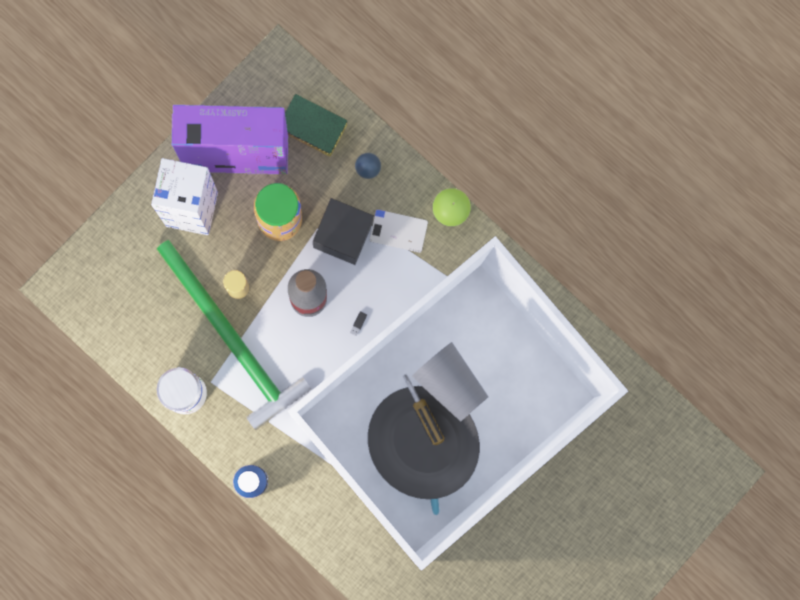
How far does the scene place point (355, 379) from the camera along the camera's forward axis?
241.6 cm

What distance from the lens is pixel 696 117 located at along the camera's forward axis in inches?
136.58

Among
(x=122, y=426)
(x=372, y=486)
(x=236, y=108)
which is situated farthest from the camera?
(x=122, y=426)

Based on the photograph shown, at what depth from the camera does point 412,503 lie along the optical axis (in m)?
2.397

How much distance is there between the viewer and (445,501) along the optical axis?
240.0 centimetres

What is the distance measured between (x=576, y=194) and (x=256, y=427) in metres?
1.306

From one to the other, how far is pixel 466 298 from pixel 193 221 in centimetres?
45.8

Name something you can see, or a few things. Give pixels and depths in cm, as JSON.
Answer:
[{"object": "plate", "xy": [414, 450], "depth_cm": 231.7}, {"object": "box", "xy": [231, 138], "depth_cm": 224.5}]

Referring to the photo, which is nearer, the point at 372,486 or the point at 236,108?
the point at 236,108

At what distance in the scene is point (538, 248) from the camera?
3.418 m

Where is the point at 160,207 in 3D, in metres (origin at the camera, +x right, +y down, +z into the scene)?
(-0.357, -0.138, 2.243)

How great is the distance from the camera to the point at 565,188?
3437 millimetres

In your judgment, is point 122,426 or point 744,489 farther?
point 122,426

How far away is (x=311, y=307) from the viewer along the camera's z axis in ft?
7.516

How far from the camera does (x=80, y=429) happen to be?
3327 millimetres

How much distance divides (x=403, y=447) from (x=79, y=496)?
123.5 centimetres

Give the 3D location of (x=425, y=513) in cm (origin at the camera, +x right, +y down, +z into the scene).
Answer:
(4.1, 34.0, 239.7)

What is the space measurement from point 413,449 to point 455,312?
0.251 m
